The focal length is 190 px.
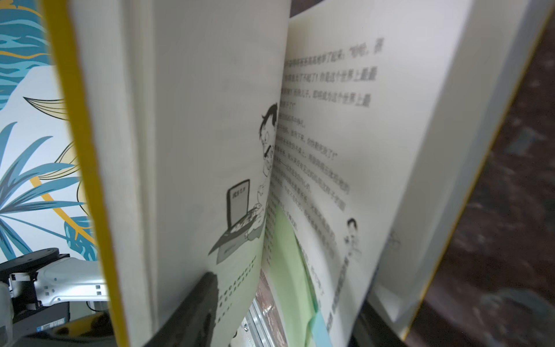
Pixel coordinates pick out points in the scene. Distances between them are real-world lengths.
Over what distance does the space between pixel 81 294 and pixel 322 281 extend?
441 mm

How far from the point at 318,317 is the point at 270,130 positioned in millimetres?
104

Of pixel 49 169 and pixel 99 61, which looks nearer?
pixel 99 61

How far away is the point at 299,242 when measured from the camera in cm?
13.3

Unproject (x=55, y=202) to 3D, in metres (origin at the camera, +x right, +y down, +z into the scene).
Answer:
(-0.552, 0.077, 0.494)

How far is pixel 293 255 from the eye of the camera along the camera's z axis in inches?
5.51

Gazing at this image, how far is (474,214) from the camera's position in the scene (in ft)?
0.209

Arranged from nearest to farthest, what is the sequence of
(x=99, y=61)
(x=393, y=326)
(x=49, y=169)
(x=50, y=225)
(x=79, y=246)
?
(x=99, y=61)
(x=393, y=326)
(x=49, y=169)
(x=50, y=225)
(x=79, y=246)

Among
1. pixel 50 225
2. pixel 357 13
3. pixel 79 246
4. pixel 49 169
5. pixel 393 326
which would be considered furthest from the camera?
pixel 79 246

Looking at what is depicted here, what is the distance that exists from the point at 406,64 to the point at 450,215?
5.1 cm

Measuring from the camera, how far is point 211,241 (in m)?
0.091

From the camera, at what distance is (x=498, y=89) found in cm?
5.5

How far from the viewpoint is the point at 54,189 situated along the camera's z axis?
48.3 centimetres

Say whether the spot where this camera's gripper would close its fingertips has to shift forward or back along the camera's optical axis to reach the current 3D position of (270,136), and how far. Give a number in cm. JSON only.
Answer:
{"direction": "forward", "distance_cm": 2.0}

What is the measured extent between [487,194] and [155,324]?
122mm

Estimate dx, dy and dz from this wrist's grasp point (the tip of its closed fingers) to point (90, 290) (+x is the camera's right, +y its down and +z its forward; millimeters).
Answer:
(-310, 139, 234)

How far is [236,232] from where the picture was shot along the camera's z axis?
0.108m

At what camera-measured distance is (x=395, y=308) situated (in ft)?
0.298

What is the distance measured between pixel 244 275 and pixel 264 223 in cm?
3.5

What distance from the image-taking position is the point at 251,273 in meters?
0.144

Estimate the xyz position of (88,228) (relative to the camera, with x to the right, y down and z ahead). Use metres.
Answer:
(-0.524, 0.154, 0.552)

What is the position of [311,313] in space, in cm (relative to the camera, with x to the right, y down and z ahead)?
(2.4, 8.3, 12.1)

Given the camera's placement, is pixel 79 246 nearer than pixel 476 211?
No

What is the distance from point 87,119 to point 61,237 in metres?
0.731

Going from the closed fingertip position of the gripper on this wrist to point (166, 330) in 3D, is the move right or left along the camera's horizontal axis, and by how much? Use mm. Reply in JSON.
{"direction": "left", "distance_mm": 34}

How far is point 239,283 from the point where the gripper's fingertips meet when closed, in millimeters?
45

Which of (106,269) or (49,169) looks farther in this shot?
(49,169)
